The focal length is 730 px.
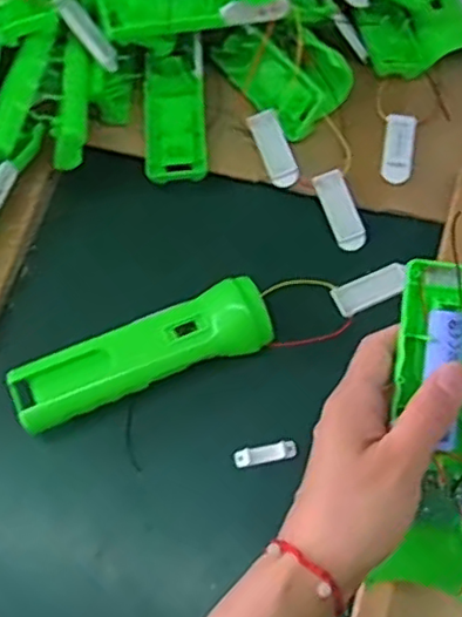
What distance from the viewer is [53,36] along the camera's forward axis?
0.498 metres

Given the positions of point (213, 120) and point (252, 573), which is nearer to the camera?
point (252, 573)

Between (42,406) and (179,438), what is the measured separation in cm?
10.4

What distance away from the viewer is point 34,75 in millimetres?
496

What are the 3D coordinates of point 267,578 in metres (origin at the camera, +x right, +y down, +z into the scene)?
(0.016, 0.116, 0.314)

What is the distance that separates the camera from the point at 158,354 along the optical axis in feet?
1.508

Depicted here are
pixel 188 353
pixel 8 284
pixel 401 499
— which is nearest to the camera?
pixel 401 499

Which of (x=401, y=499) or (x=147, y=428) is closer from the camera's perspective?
(x=401, y=499)

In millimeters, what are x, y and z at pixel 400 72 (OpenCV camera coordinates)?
(131, -182, 555)

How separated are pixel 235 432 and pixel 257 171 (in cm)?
18.9

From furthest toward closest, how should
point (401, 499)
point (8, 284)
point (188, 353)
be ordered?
point (8, 284), point (188, 353), point (401, 499)

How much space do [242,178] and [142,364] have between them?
0.533 ft

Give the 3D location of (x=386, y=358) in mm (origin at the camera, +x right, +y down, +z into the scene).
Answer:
(77, 25, 356)

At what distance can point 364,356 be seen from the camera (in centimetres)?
35.4

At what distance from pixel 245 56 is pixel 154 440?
0.289 meters

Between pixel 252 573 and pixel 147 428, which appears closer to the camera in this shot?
pixel 252 573

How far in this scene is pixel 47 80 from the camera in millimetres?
523

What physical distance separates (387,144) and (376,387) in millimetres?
250

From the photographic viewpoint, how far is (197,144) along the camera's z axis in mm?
527

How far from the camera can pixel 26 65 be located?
499mm

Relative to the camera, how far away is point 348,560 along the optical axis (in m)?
0.313

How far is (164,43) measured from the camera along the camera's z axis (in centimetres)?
51.3

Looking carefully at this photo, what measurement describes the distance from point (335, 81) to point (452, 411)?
0.289 meters
